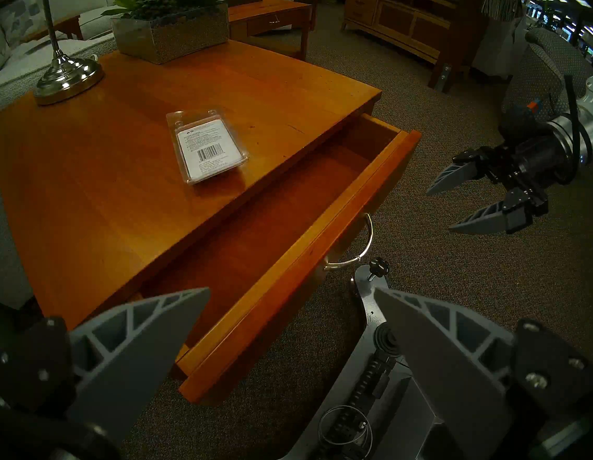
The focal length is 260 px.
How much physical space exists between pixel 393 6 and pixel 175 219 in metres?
3.13

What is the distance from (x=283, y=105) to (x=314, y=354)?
66.7cm

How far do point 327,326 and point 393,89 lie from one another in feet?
6.12

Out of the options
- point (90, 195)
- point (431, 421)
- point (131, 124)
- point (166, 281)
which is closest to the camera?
point (90, 195)

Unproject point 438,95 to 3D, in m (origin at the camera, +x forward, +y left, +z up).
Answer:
(1.876, -1.151, 1.075)

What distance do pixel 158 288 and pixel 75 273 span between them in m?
0.11

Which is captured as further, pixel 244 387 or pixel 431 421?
pixel 244 387

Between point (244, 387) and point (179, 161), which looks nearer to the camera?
point (179, 161)

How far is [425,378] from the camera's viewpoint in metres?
0.08

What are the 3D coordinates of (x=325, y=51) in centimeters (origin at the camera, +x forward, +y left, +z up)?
(220.7, -27.6, 167.1)

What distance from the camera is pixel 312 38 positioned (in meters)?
2.45

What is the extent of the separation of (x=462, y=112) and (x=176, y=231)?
2.23 metres

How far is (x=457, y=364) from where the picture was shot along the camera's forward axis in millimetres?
62

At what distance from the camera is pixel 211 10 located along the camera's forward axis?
46.3 cm

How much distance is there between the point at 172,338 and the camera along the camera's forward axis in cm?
8.4

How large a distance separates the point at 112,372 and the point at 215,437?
0.75 metres

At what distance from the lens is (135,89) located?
38.4 cm

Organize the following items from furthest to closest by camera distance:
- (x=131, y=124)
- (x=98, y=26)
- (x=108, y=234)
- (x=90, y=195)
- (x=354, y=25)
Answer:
(x=354, y=25)
(x=98, y=26)
(x=131, y=124)
(x=90, y=195)
(x=108, y=234)

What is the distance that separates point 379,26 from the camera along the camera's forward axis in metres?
2.39

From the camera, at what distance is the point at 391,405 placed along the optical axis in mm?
564

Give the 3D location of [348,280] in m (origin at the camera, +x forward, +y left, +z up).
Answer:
(0.884, -0.182, -0.178)

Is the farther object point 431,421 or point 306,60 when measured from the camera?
point 306,60

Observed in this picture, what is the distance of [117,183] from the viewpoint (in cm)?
25.5
